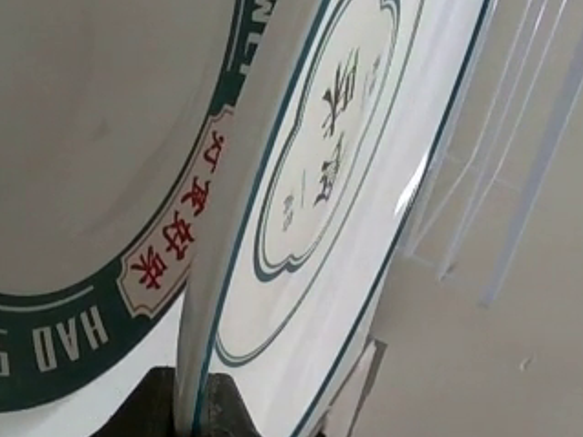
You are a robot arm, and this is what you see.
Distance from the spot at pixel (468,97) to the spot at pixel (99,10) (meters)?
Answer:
0.72 m
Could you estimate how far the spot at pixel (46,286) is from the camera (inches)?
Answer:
7 in
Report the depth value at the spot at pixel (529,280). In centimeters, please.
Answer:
89 cm
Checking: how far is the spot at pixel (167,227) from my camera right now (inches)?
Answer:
9 in
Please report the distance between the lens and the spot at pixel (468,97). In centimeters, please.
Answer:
85 cm
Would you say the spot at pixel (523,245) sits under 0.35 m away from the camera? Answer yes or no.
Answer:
No
